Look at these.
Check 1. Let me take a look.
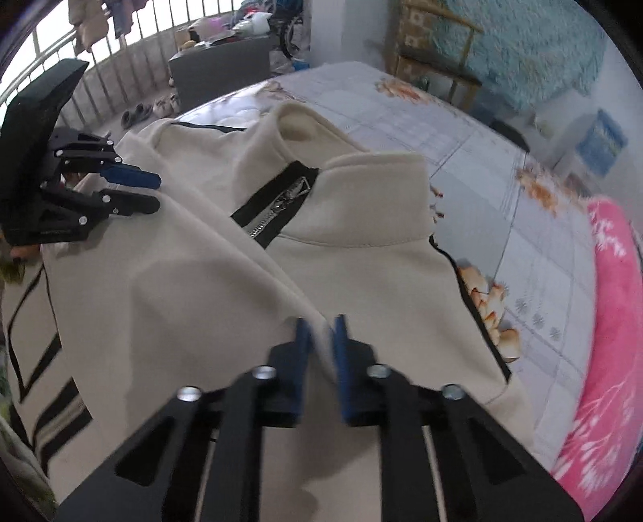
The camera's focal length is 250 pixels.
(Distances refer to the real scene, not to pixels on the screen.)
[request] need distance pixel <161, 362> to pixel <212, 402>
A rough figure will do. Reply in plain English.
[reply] Best guess: 8cm.
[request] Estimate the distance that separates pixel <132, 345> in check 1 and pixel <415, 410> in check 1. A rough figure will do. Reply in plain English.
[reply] About 16cm apart.
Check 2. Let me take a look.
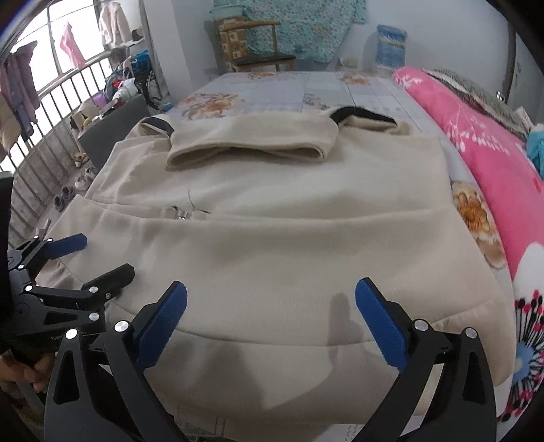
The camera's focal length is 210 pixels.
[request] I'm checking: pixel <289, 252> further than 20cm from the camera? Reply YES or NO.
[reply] NO
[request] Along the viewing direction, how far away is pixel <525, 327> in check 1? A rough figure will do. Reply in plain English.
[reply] 15cm, roughly.
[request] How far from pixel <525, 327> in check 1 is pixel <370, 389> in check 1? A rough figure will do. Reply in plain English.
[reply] They're about 18cm apart.
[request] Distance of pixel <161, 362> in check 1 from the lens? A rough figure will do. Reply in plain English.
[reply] Maybe 12cm.
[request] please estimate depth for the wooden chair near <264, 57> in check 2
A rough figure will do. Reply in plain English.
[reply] Estimated at 110cm.
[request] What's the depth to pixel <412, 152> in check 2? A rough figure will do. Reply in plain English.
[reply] Pixel <412, 152> in check 2 sits about 19cm away.
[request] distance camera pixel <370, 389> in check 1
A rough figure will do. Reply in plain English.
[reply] I'd say 7cm.
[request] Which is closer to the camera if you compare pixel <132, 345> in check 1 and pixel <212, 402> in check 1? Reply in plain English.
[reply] Pixel <212, 402> in check 1 is the nearer one.
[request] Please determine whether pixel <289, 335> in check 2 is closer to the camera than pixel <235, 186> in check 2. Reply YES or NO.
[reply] YES
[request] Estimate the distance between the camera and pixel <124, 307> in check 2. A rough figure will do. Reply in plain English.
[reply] I'd estimate 12cm.
